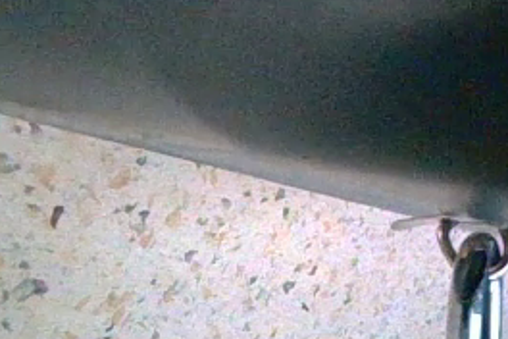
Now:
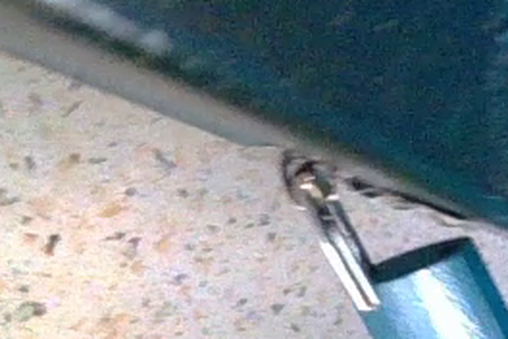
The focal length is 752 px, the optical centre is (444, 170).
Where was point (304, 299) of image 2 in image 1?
[315, 277]
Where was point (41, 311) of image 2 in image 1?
[42, 289]
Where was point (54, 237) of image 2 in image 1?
[58, 209]
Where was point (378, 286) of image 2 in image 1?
moved
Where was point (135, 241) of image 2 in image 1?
[145, 214]
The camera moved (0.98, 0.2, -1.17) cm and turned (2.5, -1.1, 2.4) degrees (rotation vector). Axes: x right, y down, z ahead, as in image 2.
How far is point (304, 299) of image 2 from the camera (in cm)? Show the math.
Match in image 1: (315, 277)
Lens distortion: small
With the camera's turn undone = (315, 277) rotated by (-2.5, 1.1, -2.4) degrees = (334, 315)
Parallax in x = 334 - 304 = 30 px
Pixels from centre = 334 - 444 = -110 px
Depth = (focal length * move right - pixels from centre * move ahead) / parallax = (752 * 0.98 - (-110) * (-1.17)) / 30 = (736.96 - 128.7) / 30 = 608.26 / 30 = 20.3 cm
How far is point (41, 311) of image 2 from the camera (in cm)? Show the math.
Match in image 1: (42, 289)
Lens distortion: small
With the camera's turn undone = (42, 289) rotated by (-2.5, 1.1, -2.4) degrees = (63, 338)
Parallax in y = 338 - 311 = 27 px
Pixels from centre = 338 - 170 = 168 px
Depth = (focal length * move down - pixels from centre * move ahead) / parallax = (752 * 0.2 - 168 * (-1.17)) / 27 = (150.4 - (-196.56)) / 27 = 346.96 / 27 = 12.9 cm
